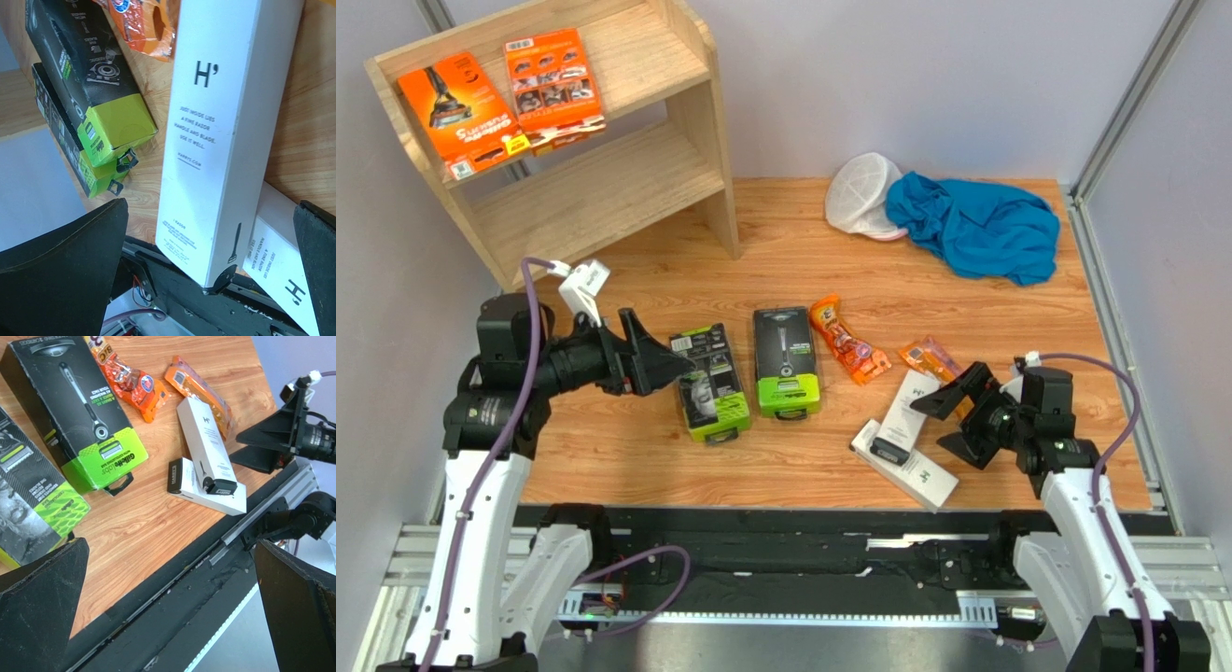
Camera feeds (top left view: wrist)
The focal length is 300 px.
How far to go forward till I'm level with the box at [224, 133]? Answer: 2.7 cm
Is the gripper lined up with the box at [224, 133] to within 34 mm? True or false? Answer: true
